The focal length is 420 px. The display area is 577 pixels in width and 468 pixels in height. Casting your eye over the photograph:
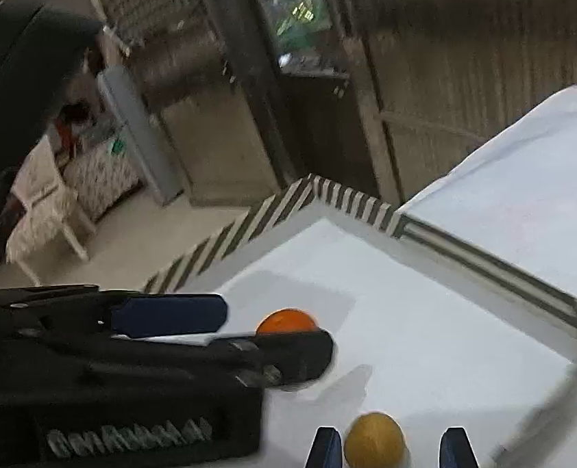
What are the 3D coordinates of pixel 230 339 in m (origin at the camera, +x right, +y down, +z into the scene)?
(-0.017, 0.029, 0.117)

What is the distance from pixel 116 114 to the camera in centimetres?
241.2

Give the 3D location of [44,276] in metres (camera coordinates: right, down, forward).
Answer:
(-1.870, 0.198, 2.844)

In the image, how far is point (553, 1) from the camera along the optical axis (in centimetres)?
50.2

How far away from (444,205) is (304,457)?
20.0 cm

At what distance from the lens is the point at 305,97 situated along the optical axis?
1699mm

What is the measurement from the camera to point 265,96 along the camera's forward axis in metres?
1.851

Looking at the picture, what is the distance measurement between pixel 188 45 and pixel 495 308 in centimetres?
195.6

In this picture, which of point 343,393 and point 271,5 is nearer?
point 343,393

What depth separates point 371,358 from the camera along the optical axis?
7.78 inches

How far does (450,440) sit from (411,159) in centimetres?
108.2

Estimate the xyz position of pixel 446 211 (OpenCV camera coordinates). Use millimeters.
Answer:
(108, -18, 281)

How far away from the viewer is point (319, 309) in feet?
0.788

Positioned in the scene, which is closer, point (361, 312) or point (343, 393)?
point (343, 393)

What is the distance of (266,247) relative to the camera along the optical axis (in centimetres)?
30.7

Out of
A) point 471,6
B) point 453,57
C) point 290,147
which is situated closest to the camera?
point 471,6

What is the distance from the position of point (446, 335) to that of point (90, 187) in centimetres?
331.6

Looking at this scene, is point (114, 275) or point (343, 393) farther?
point (114, 275)

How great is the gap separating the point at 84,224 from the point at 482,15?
117.62 inches

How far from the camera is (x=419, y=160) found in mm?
1084

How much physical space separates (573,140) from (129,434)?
1.278ft

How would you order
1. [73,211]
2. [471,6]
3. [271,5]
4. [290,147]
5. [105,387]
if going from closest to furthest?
[105,387], [471,6], [271,5], [290,147], [73,211]

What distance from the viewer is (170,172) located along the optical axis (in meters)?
2.714
